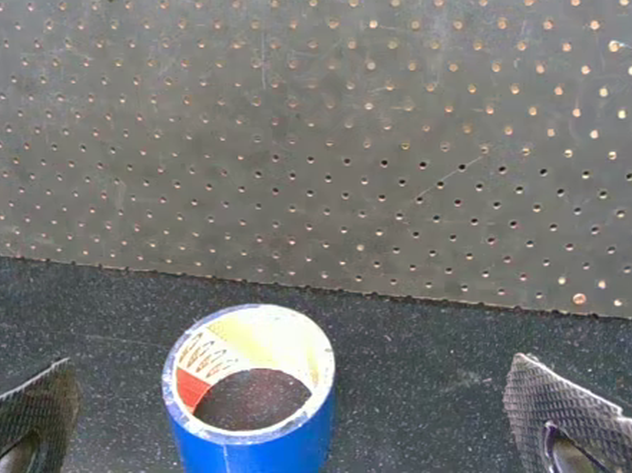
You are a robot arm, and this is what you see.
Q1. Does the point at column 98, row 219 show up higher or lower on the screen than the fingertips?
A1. Higher.

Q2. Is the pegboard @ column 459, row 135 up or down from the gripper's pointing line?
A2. down

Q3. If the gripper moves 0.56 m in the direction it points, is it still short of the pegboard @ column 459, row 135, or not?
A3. No.

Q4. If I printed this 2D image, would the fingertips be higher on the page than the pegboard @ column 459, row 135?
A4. No.

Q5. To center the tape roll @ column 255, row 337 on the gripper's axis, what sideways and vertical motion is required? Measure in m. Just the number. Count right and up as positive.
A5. [-0.026, -0.129]

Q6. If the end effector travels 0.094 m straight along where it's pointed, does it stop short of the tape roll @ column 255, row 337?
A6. Yes.

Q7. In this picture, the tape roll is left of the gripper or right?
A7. left

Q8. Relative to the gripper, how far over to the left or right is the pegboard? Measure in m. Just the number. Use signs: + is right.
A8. 0.105

